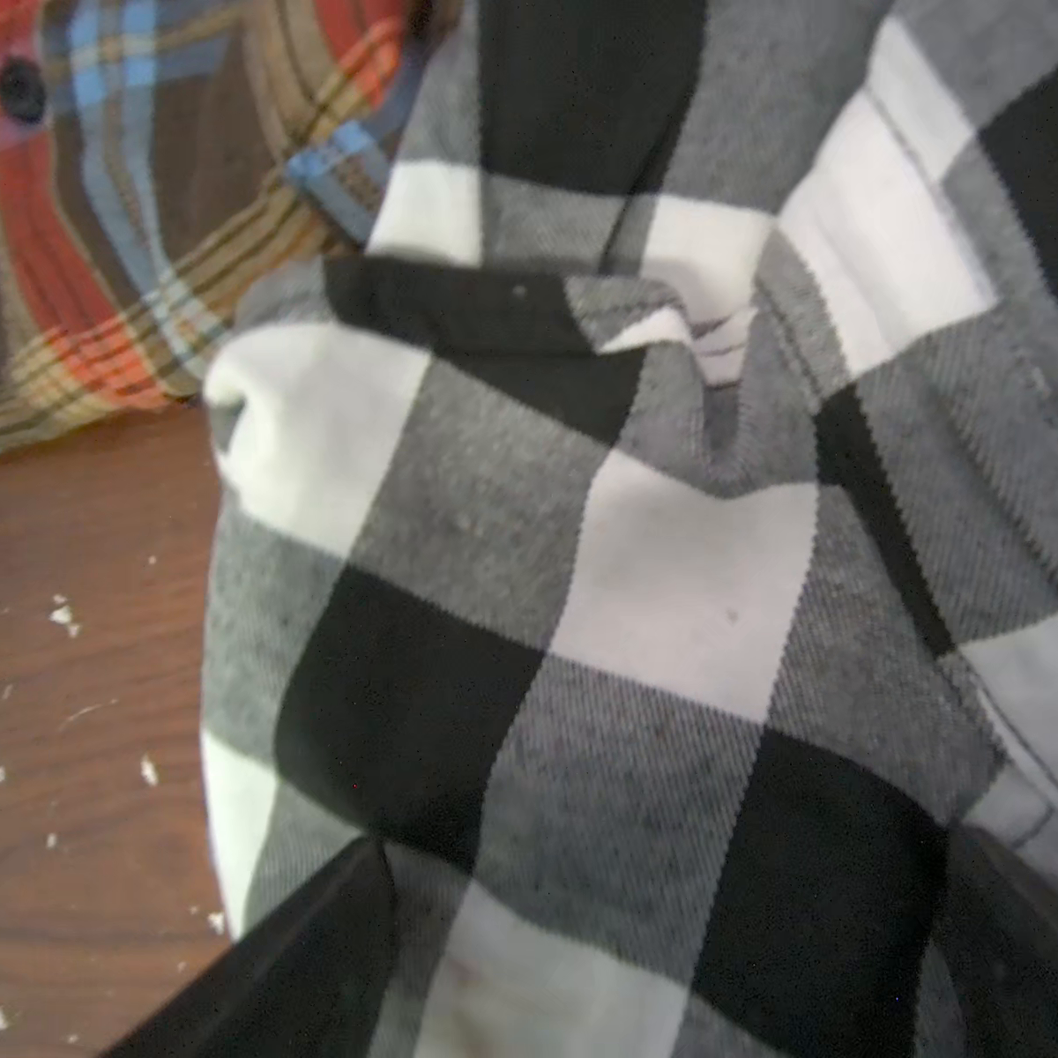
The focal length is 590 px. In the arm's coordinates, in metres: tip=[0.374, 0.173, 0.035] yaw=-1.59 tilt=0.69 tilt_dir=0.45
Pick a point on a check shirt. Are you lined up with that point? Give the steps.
Check shirt: at (689, 567)
Spot straight below the gripper: (646, 871)
Gap right in the picture ≈ 0.007 m
Gap up in the picture ≈ 0.045 m
Picture right, in the arm's axes = (cos(yaw), sin(yaw)) = (cos(-1.59), sin(-1.59)) = (-0.019, -1.000)
Picture up, in the arm's axes = (-sin(yaw), cos(yaw)) = (1.000, -0.019)
Move = gap right · picture right + gap up · picture up = 0.007 · (-0.019, -1.000) + 0.045 · (1.000, -0.019) = (0.045, -0.008) m
Goal = tip + move = (0.374, 0.173) + (0.045, -0.008) = (0.419, 0.165) m
Distance to move = √(0.045² + (-0.008)²) = 0.046 m
Lined up (within 0.02 m)? 0.046 ≥ 0.02, so no
